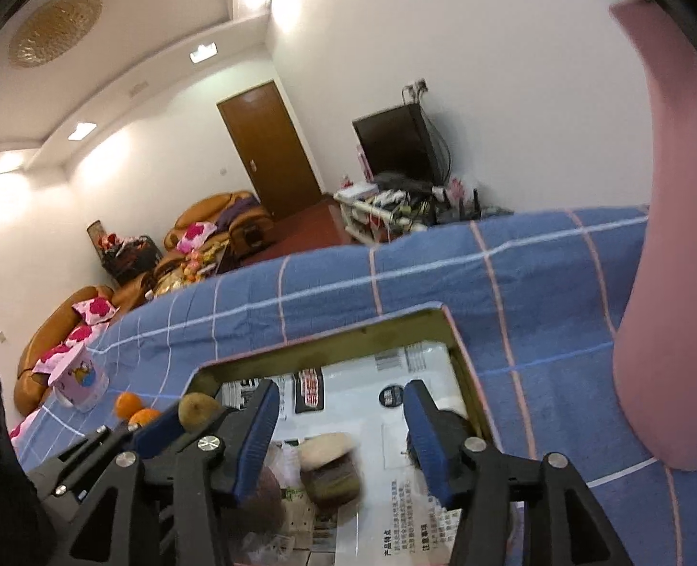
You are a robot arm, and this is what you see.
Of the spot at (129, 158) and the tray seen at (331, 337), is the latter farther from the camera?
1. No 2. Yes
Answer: 1. No
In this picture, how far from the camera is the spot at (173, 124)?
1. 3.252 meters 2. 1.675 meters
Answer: 1. 3.252 meters
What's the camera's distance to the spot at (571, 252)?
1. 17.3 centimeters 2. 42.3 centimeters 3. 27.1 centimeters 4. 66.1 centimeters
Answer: 1. 17.3 centimeters
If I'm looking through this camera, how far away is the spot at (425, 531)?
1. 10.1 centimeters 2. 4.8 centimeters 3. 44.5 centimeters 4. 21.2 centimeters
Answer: 1. 10.1 centimeters
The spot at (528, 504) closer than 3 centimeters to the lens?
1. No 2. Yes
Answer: 1. No
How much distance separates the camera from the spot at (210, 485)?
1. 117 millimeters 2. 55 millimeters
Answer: 2. 55 millimeters
